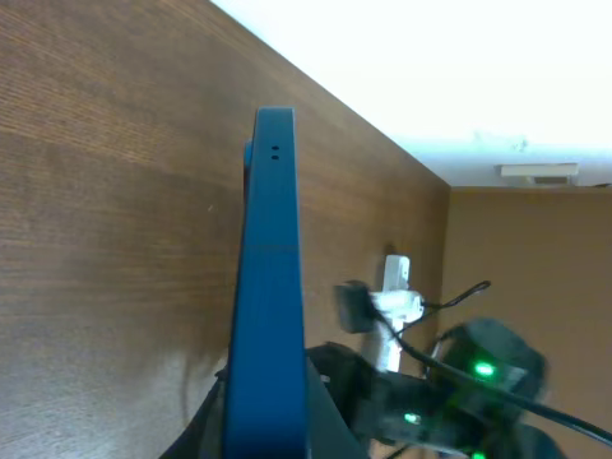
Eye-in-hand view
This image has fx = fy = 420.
**the depth at the point at [455, 358]? Measure in m.**
Roughly 0.334 m

**Camera-to-point at [47, 27] range? Measure in m.**
Roughly 0.230 m

**Say the depth of the point at [185, 46]. Measure in m.**
Roughly 0.317 m

**in the picture how much farther away the point at [112, 184] is than the point at [250, 427]
Measure in m.**
Roughly 0.208 m

**Roughly how far is the point at [47, 27] from the point at [112, 184] in the actual scene? Measure in m.**
Roughly 0.099 m

**Tell me how far into the scene the point at [163, 22] sits, measured from the camera. Measure in m.**
Roughly 0.298 m

**Find the distance between the point at [569, 321] and the camera. Measure in m.**
Roughly 0.892 m

**Measure the straight-line distance from the point at [163, 22] to the point at [185, 46]. Measure in m.**
Roughly 0.024 m

